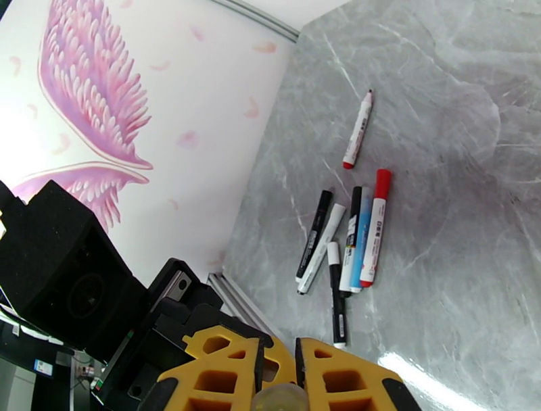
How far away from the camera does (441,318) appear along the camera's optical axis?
0.231 m

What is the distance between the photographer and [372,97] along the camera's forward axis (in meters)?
0.399

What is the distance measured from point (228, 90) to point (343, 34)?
33.2cm

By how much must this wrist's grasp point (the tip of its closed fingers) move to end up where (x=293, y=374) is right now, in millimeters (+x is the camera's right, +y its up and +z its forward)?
(5, -20, 13)

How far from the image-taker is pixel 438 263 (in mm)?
255

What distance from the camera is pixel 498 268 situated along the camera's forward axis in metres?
0.194

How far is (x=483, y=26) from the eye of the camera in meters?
0.229

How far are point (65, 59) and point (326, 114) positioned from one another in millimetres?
659

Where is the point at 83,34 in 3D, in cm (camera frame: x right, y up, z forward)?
(-50.0, 44.4, 48.4)

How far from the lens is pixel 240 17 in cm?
66.1

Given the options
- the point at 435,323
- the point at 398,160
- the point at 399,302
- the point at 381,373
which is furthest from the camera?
the point at 398,160

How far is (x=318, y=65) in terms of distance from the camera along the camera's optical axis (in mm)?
560

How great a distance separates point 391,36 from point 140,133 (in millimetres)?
584

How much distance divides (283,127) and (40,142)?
61.0 centimetres

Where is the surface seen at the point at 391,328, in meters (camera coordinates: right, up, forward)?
(0.128, -0.135, 0.278)

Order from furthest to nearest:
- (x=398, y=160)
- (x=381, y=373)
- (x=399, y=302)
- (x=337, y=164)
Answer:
(x=337, y=164)
(x=398, y=160)
(x=399, y=302)
(x=381, y=373)

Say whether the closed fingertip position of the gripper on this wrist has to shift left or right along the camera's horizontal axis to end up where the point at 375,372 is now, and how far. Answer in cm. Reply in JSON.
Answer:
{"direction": "right", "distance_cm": 2.4}

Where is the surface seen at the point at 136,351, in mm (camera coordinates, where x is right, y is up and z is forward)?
(-68, -69, 111)

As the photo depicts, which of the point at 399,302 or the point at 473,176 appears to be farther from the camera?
the point at 399,302

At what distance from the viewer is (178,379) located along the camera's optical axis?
5.9cm

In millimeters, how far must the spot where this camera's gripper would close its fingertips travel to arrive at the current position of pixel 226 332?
36

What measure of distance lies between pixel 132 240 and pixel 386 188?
23.75 inches

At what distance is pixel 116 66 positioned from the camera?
553mm

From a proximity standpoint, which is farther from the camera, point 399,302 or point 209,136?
point 209,136

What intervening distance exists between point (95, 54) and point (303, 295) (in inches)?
28.53

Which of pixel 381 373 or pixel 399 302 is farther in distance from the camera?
pixel 399 302

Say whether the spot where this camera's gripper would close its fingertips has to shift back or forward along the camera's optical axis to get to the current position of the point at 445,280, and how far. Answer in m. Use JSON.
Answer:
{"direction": "forward", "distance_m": 0.152}
